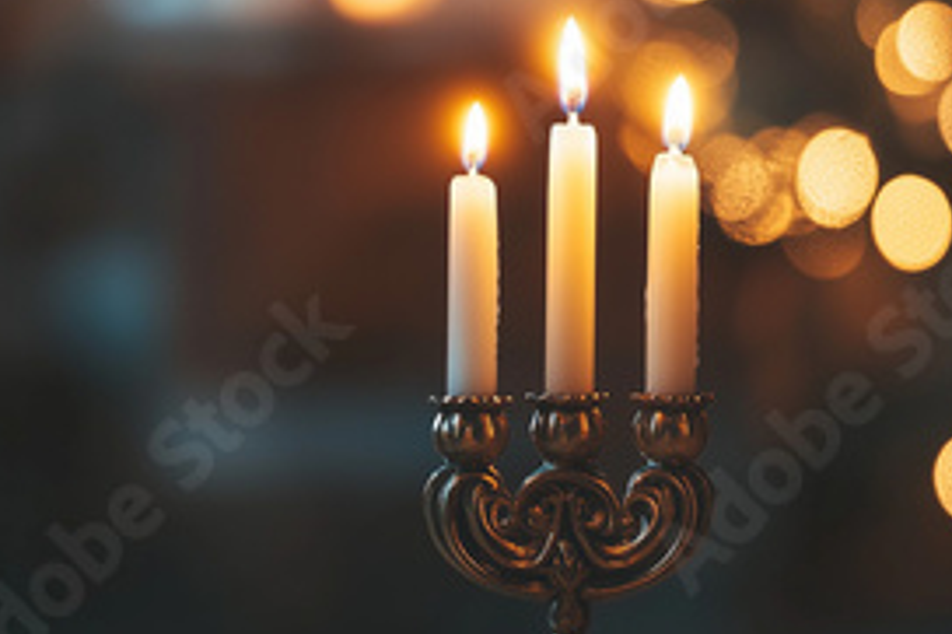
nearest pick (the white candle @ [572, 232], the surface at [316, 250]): the white candle @ [572, 232]
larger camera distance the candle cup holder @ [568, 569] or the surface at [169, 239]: the surface at [169, 239]
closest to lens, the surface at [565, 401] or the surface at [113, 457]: the surface at [565, 401]
